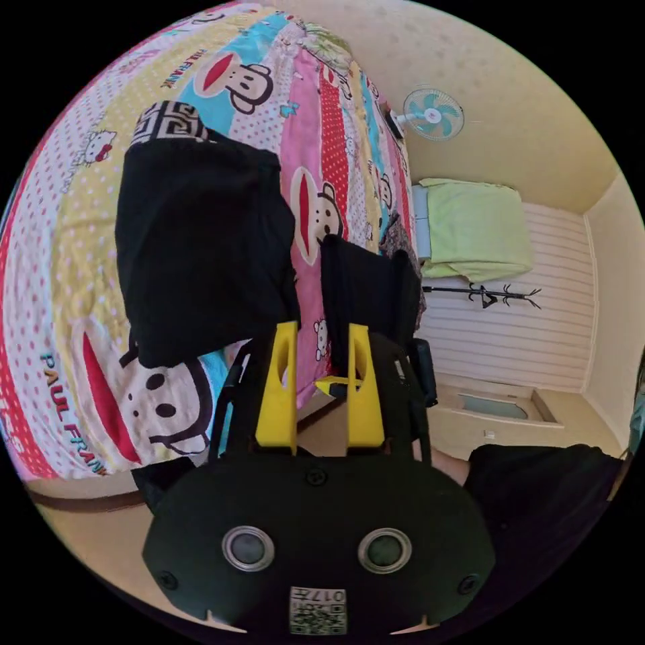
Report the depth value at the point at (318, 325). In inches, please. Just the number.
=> 15.5
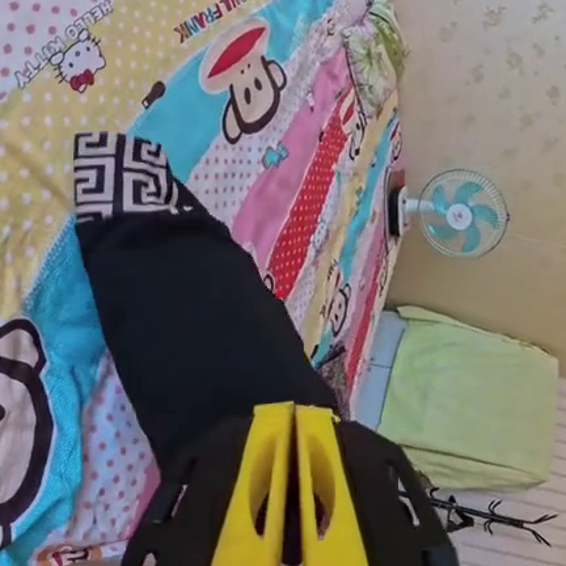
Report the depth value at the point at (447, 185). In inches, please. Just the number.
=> 60.6
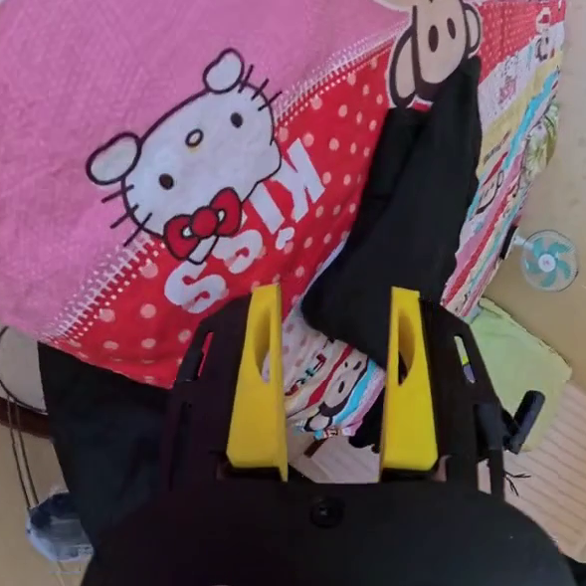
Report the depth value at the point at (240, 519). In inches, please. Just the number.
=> 1.8
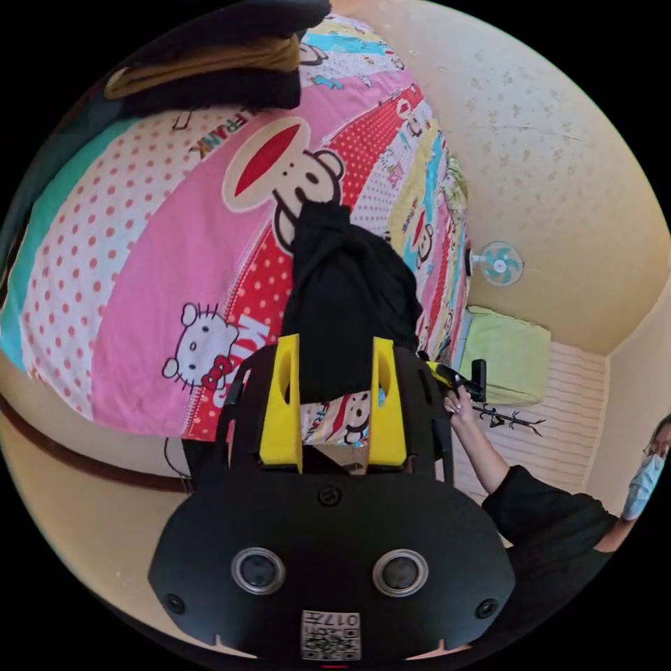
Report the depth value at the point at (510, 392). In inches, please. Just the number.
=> 69.9
